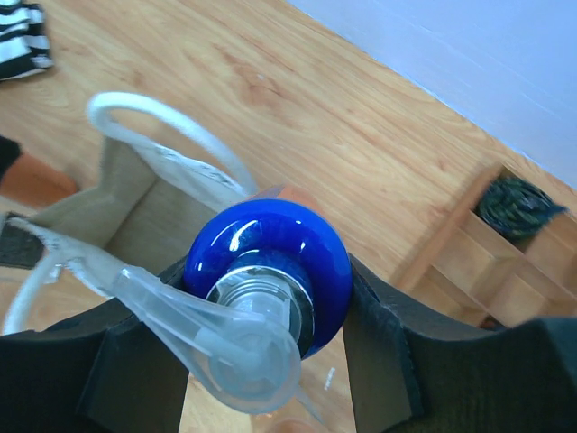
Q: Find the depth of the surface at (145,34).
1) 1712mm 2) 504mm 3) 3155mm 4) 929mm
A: 2
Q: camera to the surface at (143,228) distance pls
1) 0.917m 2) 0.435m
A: 2
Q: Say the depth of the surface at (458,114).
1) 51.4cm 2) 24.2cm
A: 1
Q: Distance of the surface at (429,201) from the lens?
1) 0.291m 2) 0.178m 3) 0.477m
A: 3
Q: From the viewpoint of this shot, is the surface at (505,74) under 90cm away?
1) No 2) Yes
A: 2
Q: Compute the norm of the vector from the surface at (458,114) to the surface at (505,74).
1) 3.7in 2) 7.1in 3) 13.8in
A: 1
